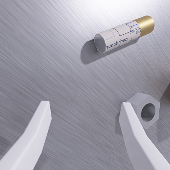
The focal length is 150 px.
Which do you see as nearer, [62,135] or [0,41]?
[0,41]

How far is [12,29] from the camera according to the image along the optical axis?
127mm

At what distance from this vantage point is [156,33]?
0.196 metres

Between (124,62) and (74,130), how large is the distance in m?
0.101

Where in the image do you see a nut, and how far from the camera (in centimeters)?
[148, 110], 19.7 centimeters

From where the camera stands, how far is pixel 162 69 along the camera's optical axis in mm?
210

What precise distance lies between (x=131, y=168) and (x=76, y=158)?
0.094 meters

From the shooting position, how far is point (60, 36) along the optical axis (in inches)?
5.72

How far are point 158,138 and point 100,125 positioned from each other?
11.3 cm

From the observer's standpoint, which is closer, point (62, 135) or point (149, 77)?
point (62, 135)

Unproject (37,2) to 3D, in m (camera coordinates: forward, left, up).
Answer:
(0.133, 0.043, 0.076)

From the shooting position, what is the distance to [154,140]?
0.224 metres

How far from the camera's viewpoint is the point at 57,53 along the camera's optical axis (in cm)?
14.6

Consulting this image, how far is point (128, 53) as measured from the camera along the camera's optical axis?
18.2 cm

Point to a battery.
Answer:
[123,33]

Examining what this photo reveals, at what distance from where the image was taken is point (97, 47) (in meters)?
0.160

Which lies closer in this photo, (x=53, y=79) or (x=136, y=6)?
(x=53, y=79)

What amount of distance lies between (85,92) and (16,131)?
0.079 metres

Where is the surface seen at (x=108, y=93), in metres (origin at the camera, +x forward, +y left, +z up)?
(0.178, -0.029, -0.011)
